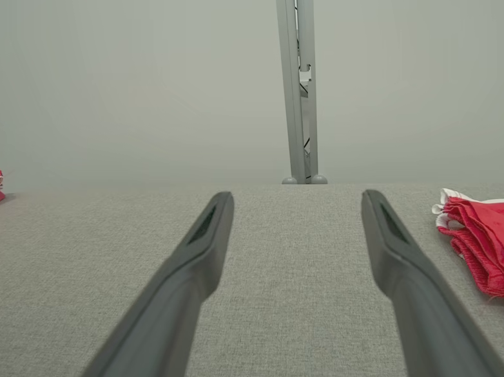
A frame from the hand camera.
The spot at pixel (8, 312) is 0 inches above the work surface.
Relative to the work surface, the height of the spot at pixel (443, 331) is 6 inches.
